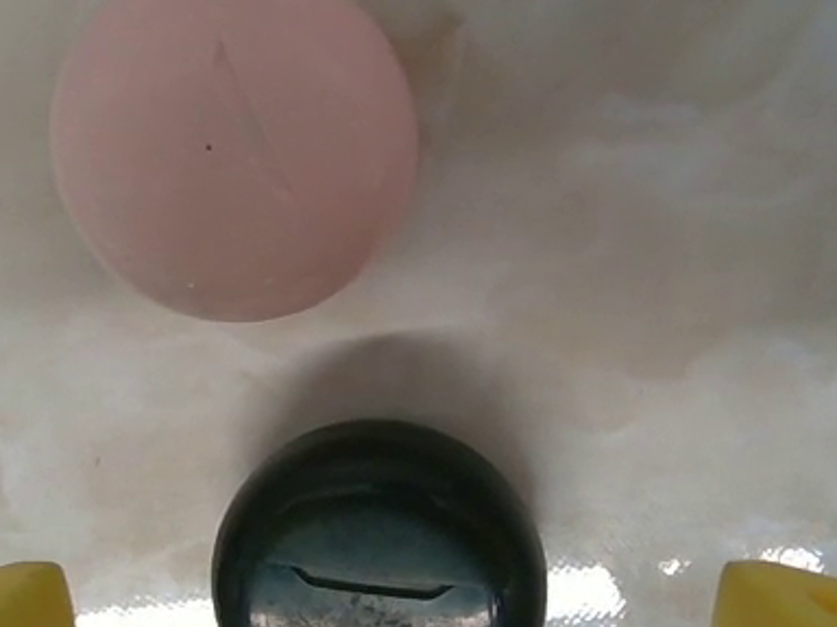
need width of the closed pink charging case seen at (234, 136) About 4.7 cm
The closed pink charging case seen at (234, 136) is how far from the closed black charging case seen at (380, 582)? About 6.4 cm
